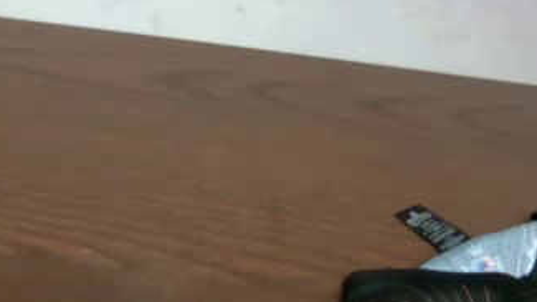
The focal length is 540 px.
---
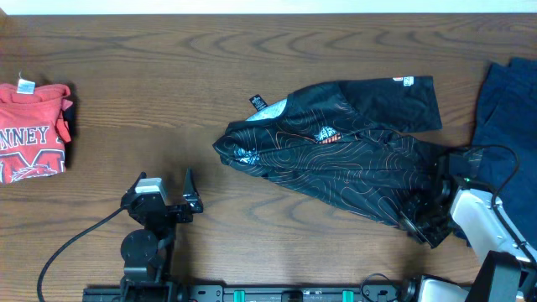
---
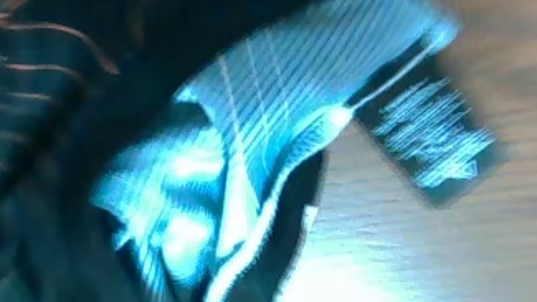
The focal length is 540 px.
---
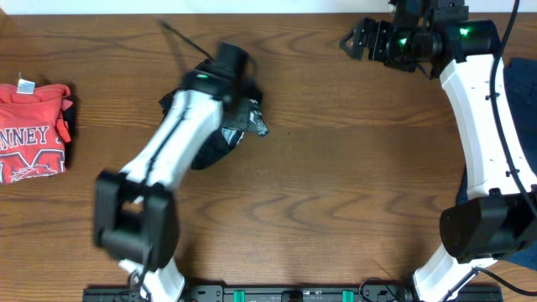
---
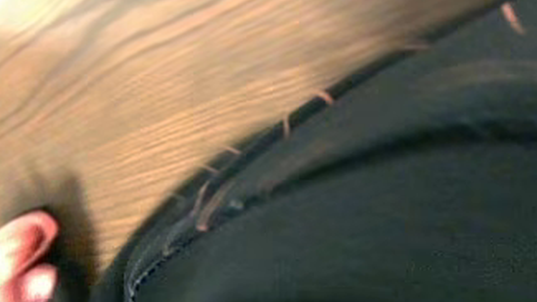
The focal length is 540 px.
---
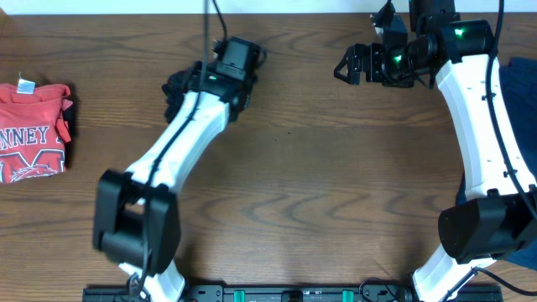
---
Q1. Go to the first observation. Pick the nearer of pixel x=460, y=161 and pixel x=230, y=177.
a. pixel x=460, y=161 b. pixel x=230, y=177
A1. b

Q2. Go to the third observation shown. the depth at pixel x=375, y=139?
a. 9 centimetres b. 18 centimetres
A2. b

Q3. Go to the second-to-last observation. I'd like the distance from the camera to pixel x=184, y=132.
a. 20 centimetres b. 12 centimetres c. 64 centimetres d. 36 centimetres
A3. d

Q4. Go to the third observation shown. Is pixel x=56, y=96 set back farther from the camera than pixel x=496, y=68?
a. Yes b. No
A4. b

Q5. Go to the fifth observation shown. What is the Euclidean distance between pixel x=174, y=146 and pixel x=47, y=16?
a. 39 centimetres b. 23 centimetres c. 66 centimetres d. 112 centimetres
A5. b

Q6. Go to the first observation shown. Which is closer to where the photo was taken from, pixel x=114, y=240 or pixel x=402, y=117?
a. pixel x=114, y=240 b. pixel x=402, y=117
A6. a

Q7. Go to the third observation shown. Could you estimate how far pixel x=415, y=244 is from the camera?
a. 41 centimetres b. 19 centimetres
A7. b

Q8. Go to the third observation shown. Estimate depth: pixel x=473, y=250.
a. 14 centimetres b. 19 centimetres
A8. b

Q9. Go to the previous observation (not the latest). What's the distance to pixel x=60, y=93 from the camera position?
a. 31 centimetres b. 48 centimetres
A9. b

